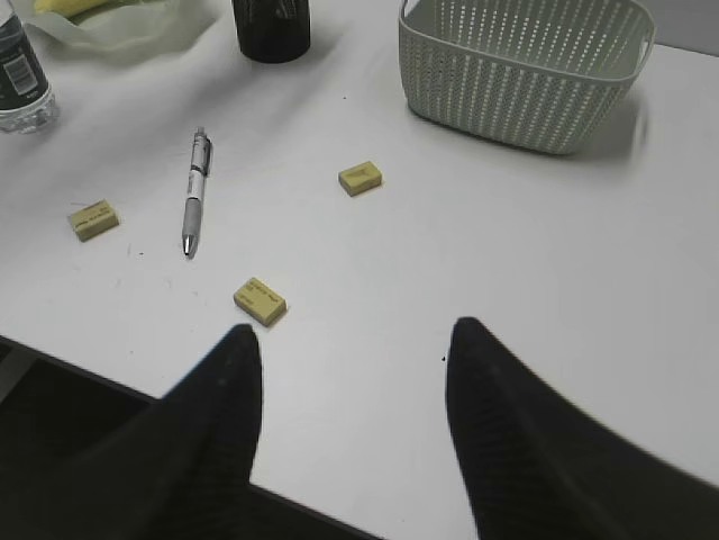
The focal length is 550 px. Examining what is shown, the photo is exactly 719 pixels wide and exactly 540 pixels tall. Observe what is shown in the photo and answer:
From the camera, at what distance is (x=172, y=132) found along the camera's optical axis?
1.666 ft

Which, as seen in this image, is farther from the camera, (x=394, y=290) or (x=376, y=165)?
(x=376, y=165)

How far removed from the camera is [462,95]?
47.6cm

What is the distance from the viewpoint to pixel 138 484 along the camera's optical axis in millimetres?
65

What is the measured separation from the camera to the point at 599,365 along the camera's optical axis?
1.207 feet

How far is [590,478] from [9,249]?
461 mm

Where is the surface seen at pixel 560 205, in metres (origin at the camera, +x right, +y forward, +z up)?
(0.165, 0.460, 0.036)

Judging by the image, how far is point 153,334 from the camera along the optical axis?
0.376 metres

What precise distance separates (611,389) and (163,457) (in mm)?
347

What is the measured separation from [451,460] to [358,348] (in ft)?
0.300

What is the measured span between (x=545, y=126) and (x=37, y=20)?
0.486m

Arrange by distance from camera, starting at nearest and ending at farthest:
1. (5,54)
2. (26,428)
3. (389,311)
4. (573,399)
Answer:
(573,399) → (389,311) → (5,54) → (26,428)

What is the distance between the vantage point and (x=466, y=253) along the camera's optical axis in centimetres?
42.5

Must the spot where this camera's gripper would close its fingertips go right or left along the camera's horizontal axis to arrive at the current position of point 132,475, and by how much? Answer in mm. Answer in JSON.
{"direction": "left", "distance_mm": 27}

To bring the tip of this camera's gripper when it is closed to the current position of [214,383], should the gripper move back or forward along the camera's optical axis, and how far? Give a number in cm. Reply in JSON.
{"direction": "back", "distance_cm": 3.0}

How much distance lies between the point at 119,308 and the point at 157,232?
7.1 cm

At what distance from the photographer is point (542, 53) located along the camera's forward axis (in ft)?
1.841

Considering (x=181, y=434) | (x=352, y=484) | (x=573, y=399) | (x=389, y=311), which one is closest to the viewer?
(x=181, y=434)

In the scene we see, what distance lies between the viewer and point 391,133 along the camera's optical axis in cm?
51.4

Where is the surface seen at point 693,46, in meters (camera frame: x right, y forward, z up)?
(0.365, 0.612, 0.222)

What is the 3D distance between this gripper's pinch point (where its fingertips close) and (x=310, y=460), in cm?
23.0

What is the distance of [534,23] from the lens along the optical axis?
0.546m

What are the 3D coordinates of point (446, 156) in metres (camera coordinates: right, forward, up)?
(0.076, 0.496, 0.082)

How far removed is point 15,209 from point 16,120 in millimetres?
93

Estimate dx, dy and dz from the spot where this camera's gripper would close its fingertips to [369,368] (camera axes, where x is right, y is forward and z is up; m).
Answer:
(0.006, 0.242, -0.054)

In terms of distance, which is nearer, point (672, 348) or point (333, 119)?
point (672, 348)

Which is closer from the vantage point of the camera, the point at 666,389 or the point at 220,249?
the point at 666,389
